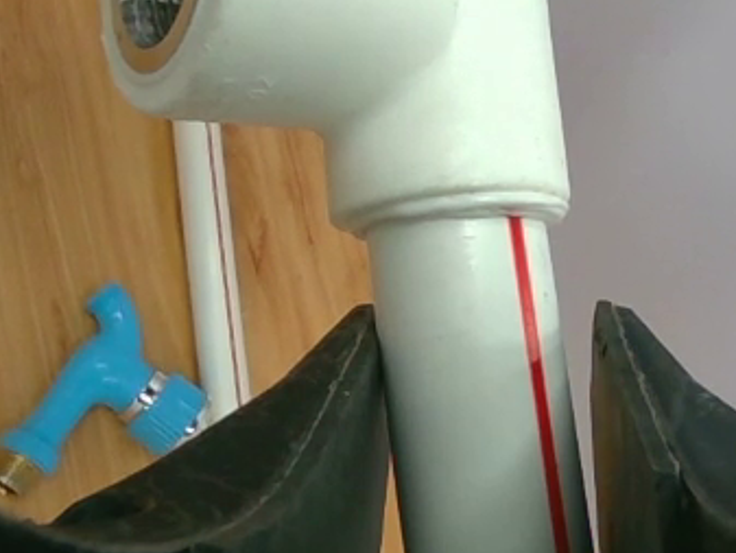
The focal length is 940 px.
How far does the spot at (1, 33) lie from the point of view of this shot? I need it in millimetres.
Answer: 494 millimeters
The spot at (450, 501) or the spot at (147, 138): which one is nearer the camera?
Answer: the spot at (450, 501)
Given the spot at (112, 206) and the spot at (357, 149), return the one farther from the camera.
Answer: the spot at (112, 206)
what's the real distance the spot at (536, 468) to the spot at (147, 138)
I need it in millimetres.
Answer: 457 millimeters
